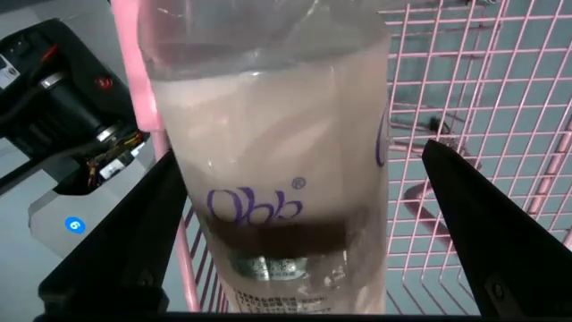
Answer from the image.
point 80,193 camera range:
69.6 cm
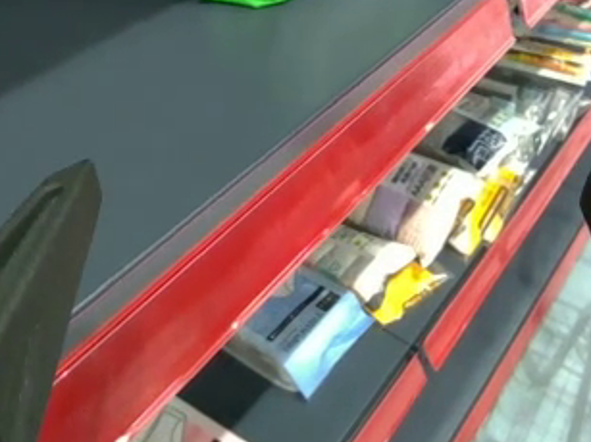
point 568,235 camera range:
129.7 cm
